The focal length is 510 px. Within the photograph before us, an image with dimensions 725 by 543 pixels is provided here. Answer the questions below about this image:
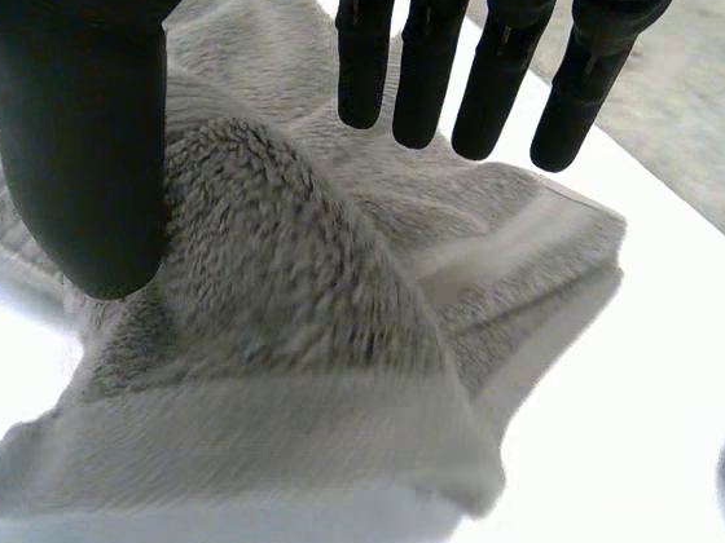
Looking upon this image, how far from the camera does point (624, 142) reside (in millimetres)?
570

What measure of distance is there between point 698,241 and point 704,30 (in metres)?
0.210

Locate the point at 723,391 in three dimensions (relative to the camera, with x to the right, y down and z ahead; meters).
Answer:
(0.216, 0.072, 0.311)

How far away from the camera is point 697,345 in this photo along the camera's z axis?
0.332 m

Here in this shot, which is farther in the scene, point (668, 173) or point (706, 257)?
point (668, 173)

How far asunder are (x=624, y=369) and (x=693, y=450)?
4.8 cm

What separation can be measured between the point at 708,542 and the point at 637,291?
0.157 m

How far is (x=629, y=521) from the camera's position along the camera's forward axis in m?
0.208

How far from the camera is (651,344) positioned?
304 millimetres

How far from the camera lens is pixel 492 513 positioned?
0.587 feet

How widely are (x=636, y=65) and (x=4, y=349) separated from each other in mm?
608

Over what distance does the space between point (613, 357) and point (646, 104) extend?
392 millimetres

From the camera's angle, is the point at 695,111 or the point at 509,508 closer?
the point at 509,508

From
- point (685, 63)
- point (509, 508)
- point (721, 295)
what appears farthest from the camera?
point (685, 63)

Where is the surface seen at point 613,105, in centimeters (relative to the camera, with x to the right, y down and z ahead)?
(27.7, -18.4, 56.4)

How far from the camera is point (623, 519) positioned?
207 millimetres

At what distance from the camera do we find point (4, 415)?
0.416 feet

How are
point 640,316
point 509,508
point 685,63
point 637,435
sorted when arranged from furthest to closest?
point 685,63 > point 640,316 > point 637,435 > point 509,508

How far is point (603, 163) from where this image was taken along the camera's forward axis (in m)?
0.486

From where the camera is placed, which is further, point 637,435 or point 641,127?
point 641,127

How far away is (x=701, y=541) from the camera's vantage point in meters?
0.220

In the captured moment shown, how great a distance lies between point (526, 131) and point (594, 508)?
0.320 metres

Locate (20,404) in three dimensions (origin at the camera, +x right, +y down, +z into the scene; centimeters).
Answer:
(-8.9, 3.5, 13.0)
